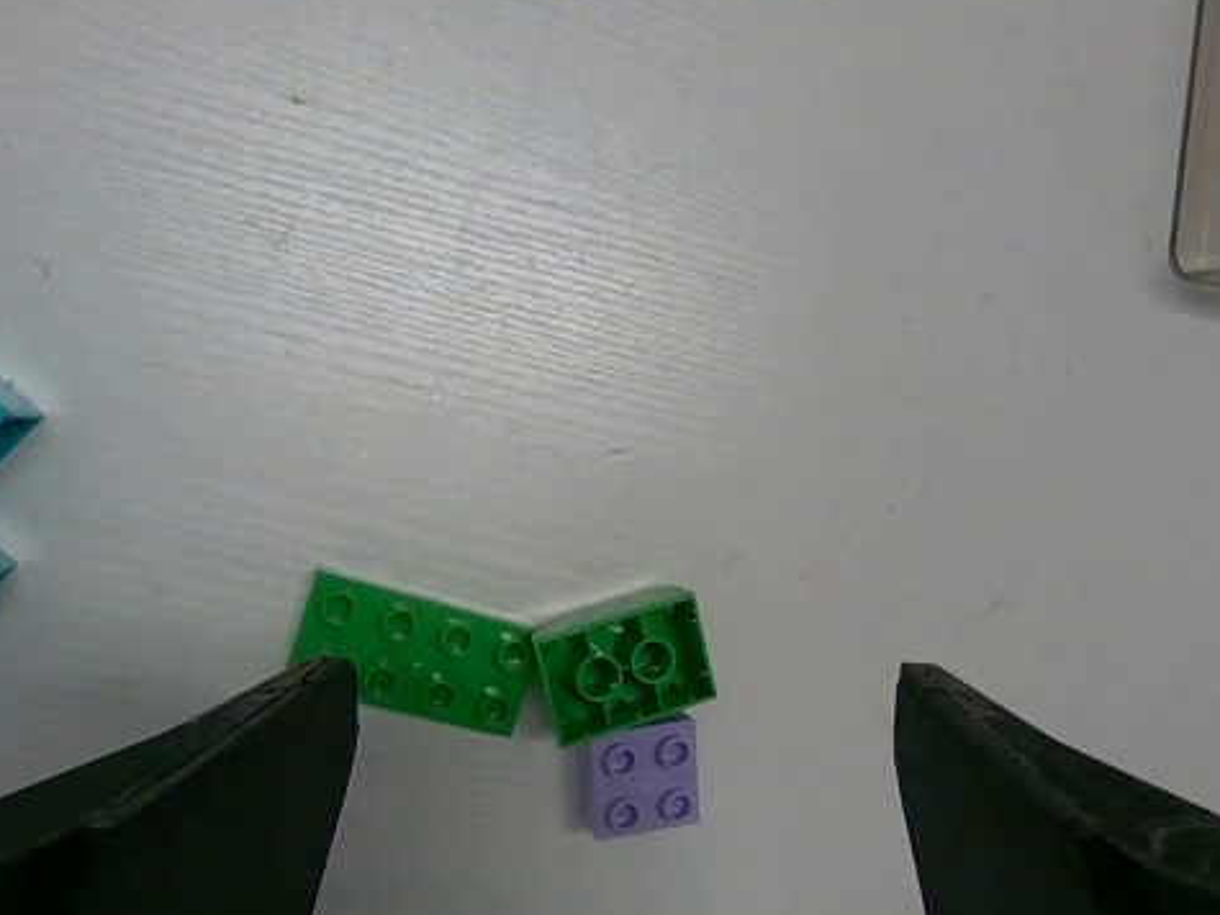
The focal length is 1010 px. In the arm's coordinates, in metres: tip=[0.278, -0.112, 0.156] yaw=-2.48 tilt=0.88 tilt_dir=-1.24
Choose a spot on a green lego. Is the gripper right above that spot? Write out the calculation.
Green lego: at (432, 661)
Where the gripper would land: (452, 595)
Offset right in the image ≈ -0.006 m
Offset up in the image ≈ -0.018 m
Image right, in the arm's axes = (cos(yaw), sin(yaw)) = (cos(-2.48), sin(-2.48)) = (-0.789, -0.614)
Image up, in the arm's axes = (-sin(yaw), cos(yaw)) = (0.614, -0.789)
Move = offset right · image right + offset up · image up = -0.006 · (-0.789, -0.614) + (-0.018) · (0.614, -0.789) = (-0.006, 0.018) m
Goal = tip + move = (0.278, -0.112) + (-0.006, 0.018) = (0.272, -0.094) m
Distance to move = √((-0.006)² + 0.018²) = 0.019 m
Lined up (within 0.02 m)? 0.019 < 0.02, so yes
